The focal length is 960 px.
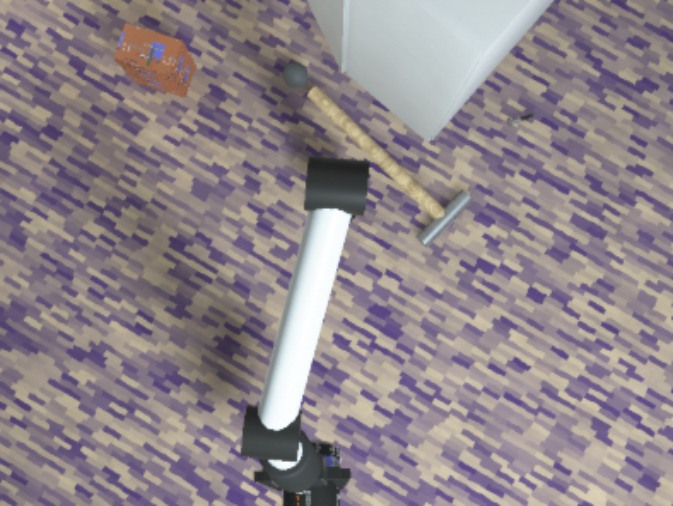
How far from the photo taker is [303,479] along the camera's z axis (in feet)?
3.698

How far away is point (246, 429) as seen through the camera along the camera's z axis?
102.4 cm

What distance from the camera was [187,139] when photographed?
1.637 metres

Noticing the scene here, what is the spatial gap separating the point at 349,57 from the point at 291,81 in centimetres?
13.0

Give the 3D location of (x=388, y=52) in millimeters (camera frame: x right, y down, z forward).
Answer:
(72, -277, 1320)

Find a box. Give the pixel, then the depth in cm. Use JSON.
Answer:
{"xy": [156, 60], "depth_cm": 148.0}

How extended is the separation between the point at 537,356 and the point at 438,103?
49.8 cm

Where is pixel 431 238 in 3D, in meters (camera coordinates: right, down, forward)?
(0.157, -0.024, 1.605)

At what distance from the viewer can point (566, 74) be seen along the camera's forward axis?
164.4 cm

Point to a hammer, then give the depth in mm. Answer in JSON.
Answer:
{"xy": [395, 171], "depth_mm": 1609}

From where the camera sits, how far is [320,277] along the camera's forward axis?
3.170ft

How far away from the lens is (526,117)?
64.20 inches

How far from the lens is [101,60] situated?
1.644m

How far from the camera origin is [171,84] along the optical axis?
154.9cm
